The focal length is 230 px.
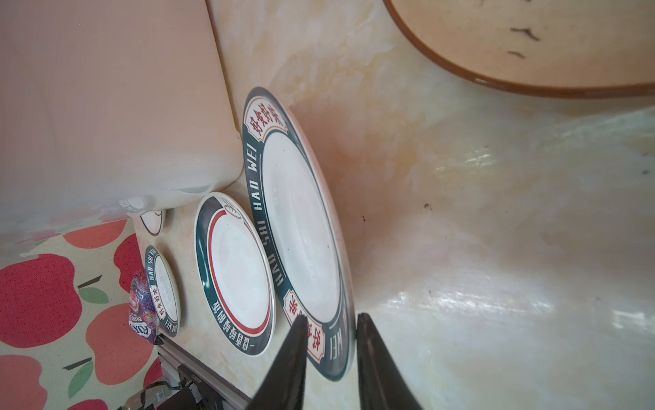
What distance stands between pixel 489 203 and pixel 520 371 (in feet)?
0.28

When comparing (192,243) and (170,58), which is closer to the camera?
(170,58)

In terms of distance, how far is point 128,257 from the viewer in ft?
2.13

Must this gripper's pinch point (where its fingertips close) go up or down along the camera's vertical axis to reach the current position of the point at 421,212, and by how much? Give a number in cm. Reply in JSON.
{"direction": "up", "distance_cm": 4.1}

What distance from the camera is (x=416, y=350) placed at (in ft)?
0.51

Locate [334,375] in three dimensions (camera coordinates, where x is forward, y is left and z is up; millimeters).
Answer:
(127, -2, -93)

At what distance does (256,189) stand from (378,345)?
161 mm

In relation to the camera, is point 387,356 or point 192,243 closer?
point 387,356

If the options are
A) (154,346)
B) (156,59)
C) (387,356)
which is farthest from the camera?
(154,346)

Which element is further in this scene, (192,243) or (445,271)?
(192,243)

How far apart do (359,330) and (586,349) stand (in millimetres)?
107

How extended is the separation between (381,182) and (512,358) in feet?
0.37

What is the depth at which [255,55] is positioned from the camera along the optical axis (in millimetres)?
212

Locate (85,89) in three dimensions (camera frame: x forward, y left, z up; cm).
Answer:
(16.3, 17.5, 7.1)

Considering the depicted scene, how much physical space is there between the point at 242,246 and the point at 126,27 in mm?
209

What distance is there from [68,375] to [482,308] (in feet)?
2.90

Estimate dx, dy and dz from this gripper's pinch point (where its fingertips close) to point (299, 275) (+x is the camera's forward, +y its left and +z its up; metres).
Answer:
(0.099, 0.026, -0.012)

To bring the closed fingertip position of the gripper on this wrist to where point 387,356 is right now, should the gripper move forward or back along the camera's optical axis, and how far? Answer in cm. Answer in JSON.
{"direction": "back", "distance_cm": 2.4}

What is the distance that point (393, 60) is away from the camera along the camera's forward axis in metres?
0.14

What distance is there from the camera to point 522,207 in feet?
0.36

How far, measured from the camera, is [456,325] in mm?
136

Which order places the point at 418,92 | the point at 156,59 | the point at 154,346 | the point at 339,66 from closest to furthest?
the point at 418,92, the point at 339,66, the point at 156,59, the point at 154,346

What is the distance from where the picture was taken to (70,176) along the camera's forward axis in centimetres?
15.0

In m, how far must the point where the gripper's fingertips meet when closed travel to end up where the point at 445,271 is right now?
0.08

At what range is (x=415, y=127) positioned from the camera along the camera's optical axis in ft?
0.44

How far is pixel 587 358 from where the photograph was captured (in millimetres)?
103

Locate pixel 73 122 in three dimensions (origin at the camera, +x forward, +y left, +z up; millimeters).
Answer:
(155, 175, 47)
